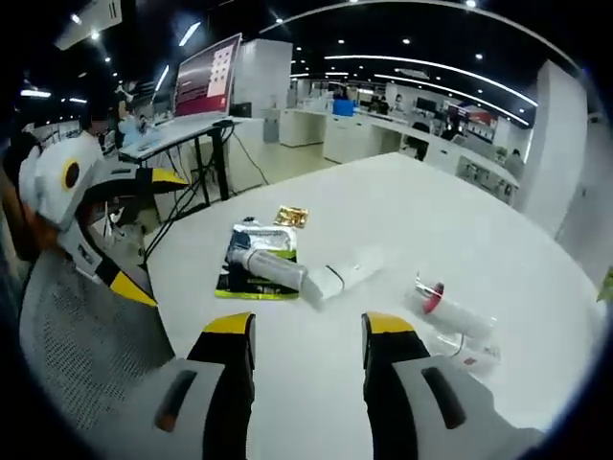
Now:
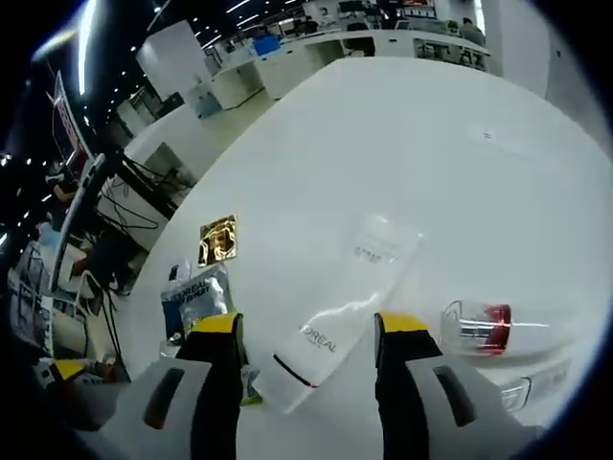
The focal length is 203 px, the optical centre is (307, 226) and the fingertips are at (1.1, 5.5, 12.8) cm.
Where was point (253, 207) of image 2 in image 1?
[320, 212]
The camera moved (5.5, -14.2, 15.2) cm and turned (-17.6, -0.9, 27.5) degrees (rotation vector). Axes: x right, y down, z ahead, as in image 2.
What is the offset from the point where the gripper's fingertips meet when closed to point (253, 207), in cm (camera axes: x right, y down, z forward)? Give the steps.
In image 1: (320, 212)
Lens distortion: small
With the camera's turn undone = (320, 212) rotated by (17.6, 0.9, -27.5) degrees = (300, 143)
Shift in y = 143 - 207 = -64 px
Pixels from centre = 143 - 226 = -83 px
Depth = (focal length * move down - pixels from centre * move ahead) / shift = (203 * (-14.2) - (-83) * 15.2) / (-64) = (-2882.6 - (-1261.6)) / (-64) = -1621 / (-64) = 25.3 cm
Right of the camera ≈ -7.0 cm
Down from the camera ≈ -2.4 cm
From the fingertips = (right, down, depth) - fingertips = (-7.0, -2.4, 25.3) - (1.1, 5.5, 12.8) = (-8.1, -7.9, 12.5) cm
Between the fingers? no
